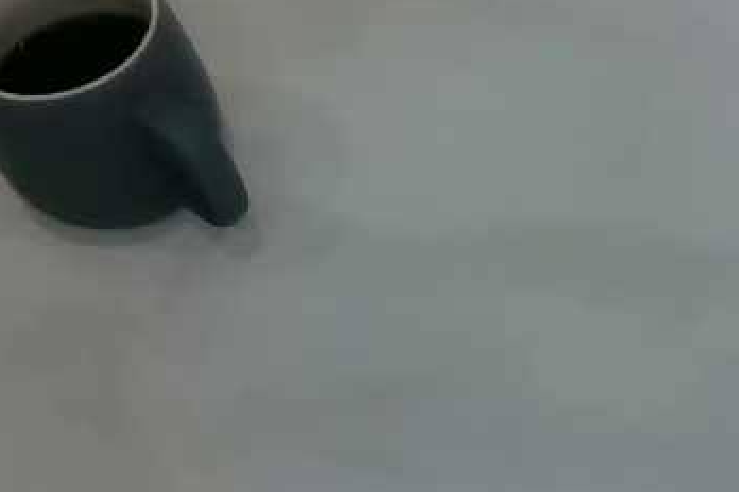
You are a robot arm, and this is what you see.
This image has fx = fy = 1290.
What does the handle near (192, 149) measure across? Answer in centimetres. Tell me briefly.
The handle near (192, 149) is roughly 2.3 cm across.

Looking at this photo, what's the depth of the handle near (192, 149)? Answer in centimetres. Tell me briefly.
The handle near (192, 149) is at a depth of 54.0 cm.

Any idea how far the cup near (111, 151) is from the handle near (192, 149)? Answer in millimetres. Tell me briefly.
Going straight from the cup near (111, 151) to the handle near (192, 149) covers 33 mm.

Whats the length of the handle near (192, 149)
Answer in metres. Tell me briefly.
Lengthwise, the handle near (192, 149) comes in at around 0.061 m.

